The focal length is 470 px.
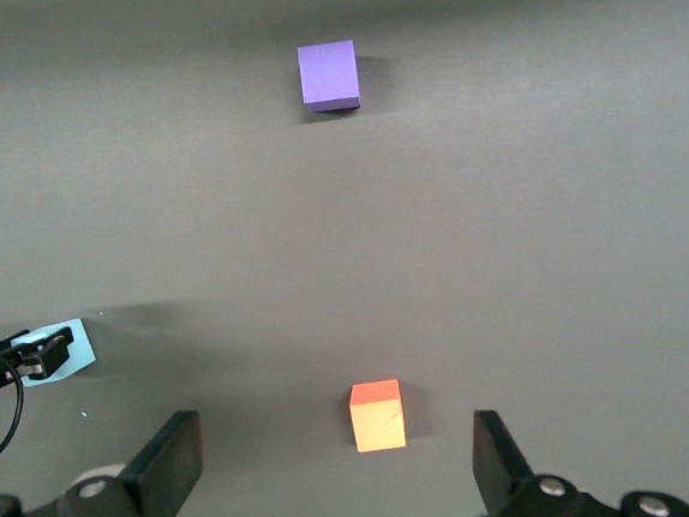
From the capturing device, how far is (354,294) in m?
0.600

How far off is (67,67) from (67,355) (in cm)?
36.1

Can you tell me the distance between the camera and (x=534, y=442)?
0.607 m

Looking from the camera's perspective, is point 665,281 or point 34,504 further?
point 34,504

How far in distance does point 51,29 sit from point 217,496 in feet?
2.151

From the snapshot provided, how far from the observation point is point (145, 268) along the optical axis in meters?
0.621

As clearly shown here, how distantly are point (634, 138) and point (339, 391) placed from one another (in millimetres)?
485

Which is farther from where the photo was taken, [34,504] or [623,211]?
[34,504]

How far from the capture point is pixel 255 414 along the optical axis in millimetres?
636

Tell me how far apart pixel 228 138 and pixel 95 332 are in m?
0.324

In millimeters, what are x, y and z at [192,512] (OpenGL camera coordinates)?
(-219, -367, -668)

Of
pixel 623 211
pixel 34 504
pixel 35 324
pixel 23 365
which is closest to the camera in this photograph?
pixel 23 365

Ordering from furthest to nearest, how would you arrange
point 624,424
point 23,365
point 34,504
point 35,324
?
point 34,504 → point 35,324 → point 624,424 → point 23,365

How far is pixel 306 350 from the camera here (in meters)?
0.617

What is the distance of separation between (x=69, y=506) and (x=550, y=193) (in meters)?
0.571

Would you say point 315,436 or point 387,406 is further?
point 315,436

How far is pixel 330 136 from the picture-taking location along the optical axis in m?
0.575

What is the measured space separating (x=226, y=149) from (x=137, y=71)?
0.146 m

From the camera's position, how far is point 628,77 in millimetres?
534

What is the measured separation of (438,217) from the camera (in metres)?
0.577

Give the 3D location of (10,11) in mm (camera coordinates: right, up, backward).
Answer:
(-414, 307, -588)

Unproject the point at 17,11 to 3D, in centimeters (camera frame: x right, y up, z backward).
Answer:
(-40.5, 30.7, -58.8)

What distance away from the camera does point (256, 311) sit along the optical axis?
0.615 metres
